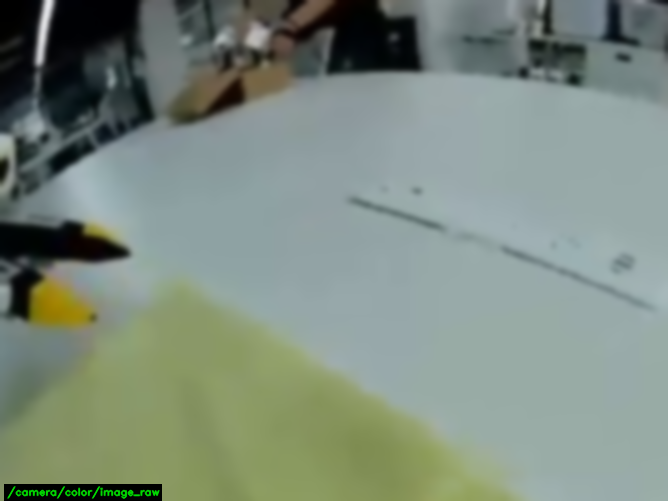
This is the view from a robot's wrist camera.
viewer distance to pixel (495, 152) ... 49.3 cm
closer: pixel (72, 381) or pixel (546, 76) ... Pixel (72, 381)
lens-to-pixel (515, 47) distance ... 238.4 cm
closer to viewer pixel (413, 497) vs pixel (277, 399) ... Pixel (413, 497)
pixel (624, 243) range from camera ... 29.1 cm
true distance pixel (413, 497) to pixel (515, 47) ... 272.0 cm
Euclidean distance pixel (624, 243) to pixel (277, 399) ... 25.5 cm
